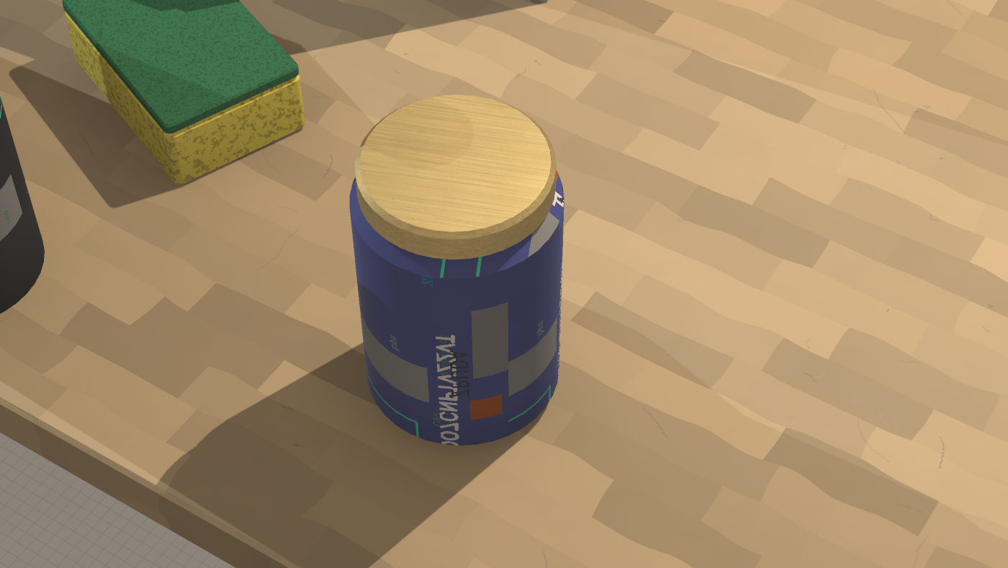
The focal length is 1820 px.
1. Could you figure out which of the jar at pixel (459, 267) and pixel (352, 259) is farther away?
pixel (352, 259)
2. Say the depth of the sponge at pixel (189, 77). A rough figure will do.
~33 inches
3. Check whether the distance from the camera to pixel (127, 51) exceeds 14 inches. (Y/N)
Y
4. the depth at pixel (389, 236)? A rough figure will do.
~27 inches
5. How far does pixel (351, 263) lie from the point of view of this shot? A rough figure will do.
~33 inches
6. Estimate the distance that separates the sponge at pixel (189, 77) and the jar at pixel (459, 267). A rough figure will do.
~9 inches
